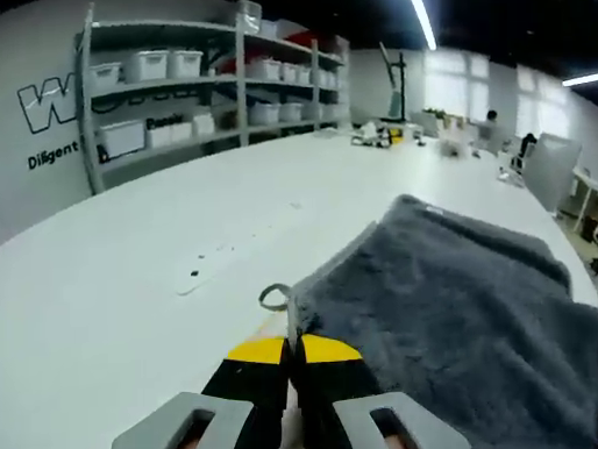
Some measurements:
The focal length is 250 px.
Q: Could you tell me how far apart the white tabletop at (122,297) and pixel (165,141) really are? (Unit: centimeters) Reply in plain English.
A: The direct distance between the white tabletop at (122,297) and pixel (165,141) works out to 215.2 centimetres.
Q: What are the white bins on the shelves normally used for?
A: Storing things
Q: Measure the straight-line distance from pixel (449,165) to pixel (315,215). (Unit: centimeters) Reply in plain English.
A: Between pixel (449,165) and pixel (315,215), the distance is 70.8 centimetres.
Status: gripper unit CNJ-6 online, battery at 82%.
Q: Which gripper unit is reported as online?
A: CNJ-6
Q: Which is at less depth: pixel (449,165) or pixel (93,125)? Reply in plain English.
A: Of pixel (449,165) and pixel (93,125), nearest the camera position is pixel (449,165).
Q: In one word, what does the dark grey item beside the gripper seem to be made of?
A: Fabric
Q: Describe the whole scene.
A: A gripper with yellow and black fingertips is at the loop of a dark grey cloth lying on a long white table. Shelves with white containers stand along the left wall. Further back is a bright office area with windows, ceiling lights and assorted items on the table.
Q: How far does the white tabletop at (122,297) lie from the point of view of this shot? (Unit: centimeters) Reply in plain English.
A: In camera coordinates, the white tabletop at (122,297) has a depth of 21.6 centimetres.
